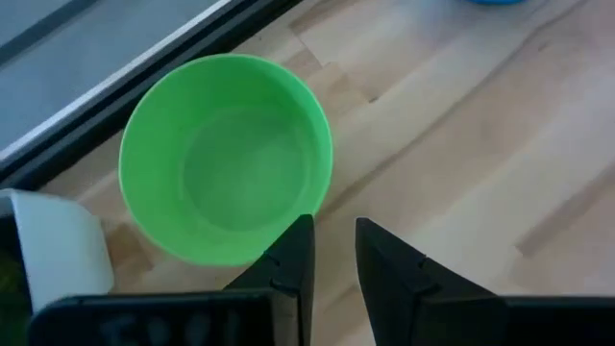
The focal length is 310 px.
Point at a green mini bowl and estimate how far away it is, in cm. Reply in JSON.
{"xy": [227, 149], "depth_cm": 21.4}
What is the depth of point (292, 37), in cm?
23.0
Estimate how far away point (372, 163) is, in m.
0.21
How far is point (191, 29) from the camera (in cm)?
21.6
